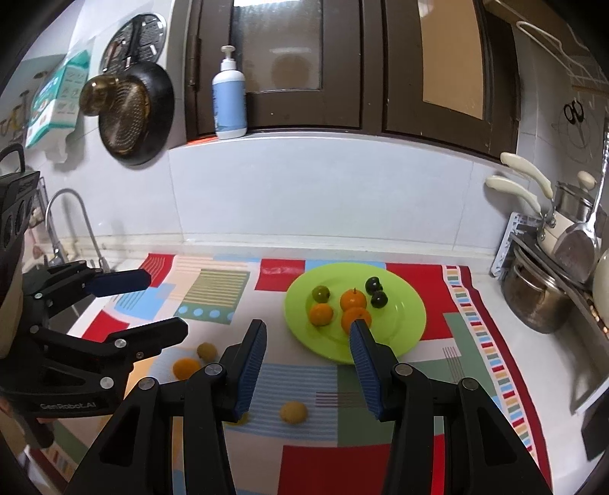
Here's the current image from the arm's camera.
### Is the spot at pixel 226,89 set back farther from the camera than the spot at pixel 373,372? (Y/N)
Y

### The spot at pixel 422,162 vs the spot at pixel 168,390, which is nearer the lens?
the spot at pixel 168,390

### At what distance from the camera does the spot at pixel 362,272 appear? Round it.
0.41 m

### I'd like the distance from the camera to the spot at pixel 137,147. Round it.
0.31 m

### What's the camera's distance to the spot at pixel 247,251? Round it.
0.45 m

